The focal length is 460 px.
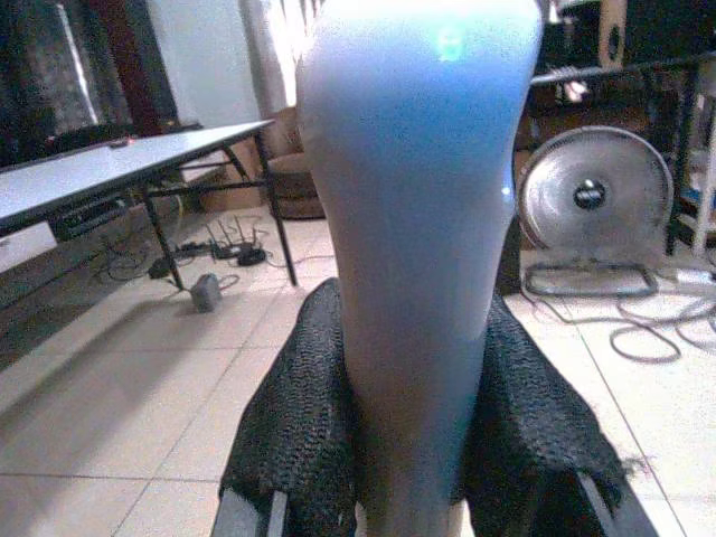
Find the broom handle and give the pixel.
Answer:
(420, 190)

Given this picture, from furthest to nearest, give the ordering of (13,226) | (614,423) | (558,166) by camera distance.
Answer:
(558,166) > (614,423) > (13,226)

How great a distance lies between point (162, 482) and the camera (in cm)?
95.6

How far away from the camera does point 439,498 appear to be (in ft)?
0.225

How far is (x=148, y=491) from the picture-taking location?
940 millimetres

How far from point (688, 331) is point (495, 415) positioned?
133.4cm

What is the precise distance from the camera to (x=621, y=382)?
1009 mm

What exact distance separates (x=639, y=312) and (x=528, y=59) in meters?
1.384

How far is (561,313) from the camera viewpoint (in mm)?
1281

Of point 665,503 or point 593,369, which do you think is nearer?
point 665,503

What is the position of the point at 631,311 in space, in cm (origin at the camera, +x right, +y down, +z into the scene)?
(73.5, 11.5, 124.1)

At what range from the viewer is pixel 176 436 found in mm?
1072

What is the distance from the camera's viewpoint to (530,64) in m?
0.063

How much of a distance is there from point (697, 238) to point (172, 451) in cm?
162.2

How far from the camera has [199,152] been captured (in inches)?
43.90

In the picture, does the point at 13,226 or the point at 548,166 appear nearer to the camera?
the point at 13,226

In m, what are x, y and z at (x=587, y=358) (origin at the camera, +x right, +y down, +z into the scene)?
(0.543, 0.215, 1.096)
